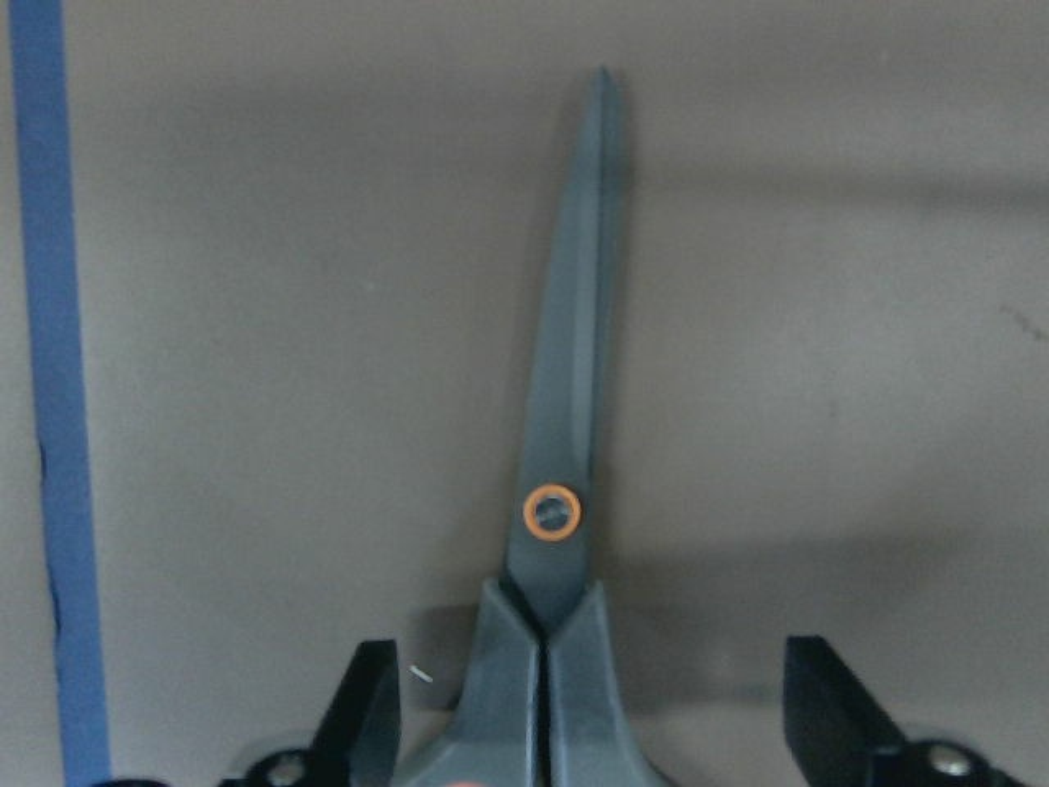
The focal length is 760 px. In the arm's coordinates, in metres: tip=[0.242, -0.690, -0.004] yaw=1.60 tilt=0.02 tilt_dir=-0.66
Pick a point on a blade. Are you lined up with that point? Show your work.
Blade: at (548, 573)
Spot straight below the gripper: (587, 668)
Offset right in the image ≈ -0.008 m
Offset up in the image ≈ 0.025 m
Image right, in the arm's axes = (cos(yaw), sin(yaw)) = (cos(1.60), sin(1.60)) = (-0.029, 1.000)
Image up, in the arm's axes = (-sin(yaw), cos(yaw)) = (-1.000, -0.029)
Move = offset right × image right + offset up × image up = -0.008 × (-0.029, 1.000) + 0.025 × (-1.000, -0.029) = (-0.025, -0.009) m
New position = tip + move = (0.242, -0.690) + (-0.025, -0.009) = (0.217, -0.699) m
Length of the move = √((-0.025)² + (-0.009)²) = 0.027 m
Lined up (within 0.02 m)? 0.027 ≥ 0.02, so no
